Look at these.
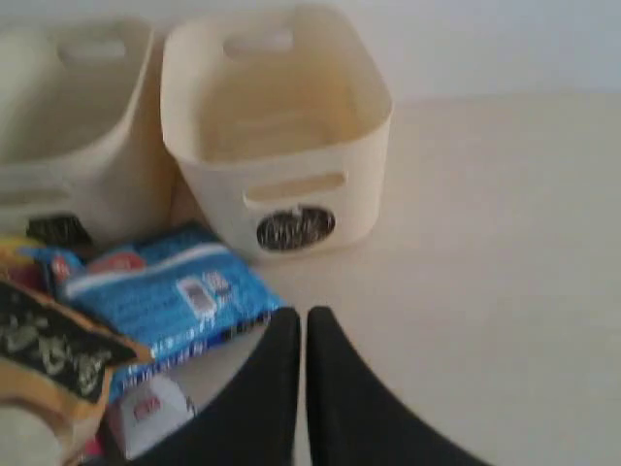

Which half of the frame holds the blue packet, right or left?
left
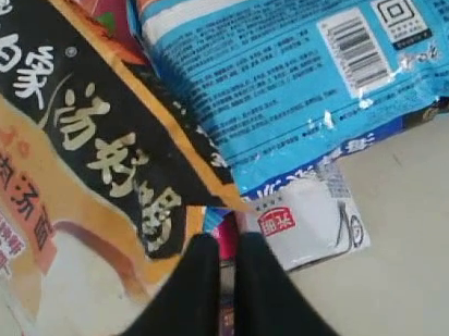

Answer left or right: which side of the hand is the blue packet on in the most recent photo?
right
